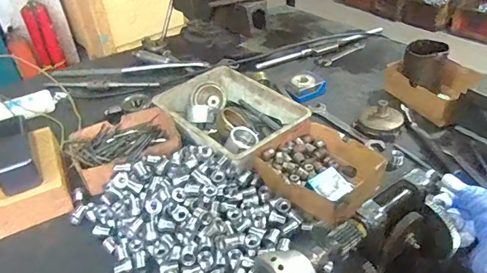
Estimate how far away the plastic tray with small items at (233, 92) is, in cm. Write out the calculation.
Edges: (152, 100), (310, 116)
True size ≈ 28.2 cm
Size in the image = √((310 − 152)² + (116 − 100)²) = 159 px
Focal length ≈ 400 px
Depth = focal length × true size ÷ size in the image = 400 × 28.2 ÷ 159 = 70.9 cm
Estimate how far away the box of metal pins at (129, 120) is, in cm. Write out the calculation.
Edges: (79, 172), (176, 128)
True size ≈ 18.4 cm
Size in the image = √((176 − 79)² + (172 − 128)²) = 107 px
Depth = focal length × true size ÷ size in the image = 400 × 18.4 ÷ 107 = 68.8 cm
